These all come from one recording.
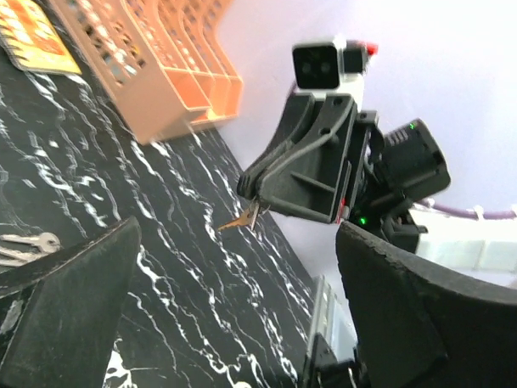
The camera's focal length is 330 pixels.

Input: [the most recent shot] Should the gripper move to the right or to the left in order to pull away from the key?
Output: right
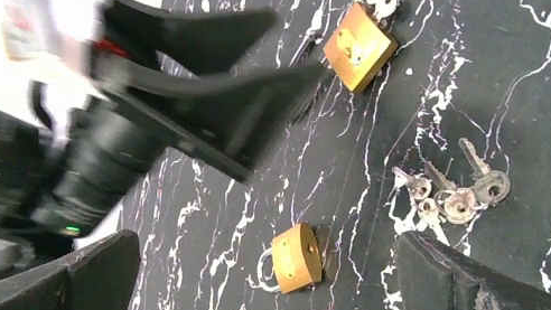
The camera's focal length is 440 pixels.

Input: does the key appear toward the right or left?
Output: right
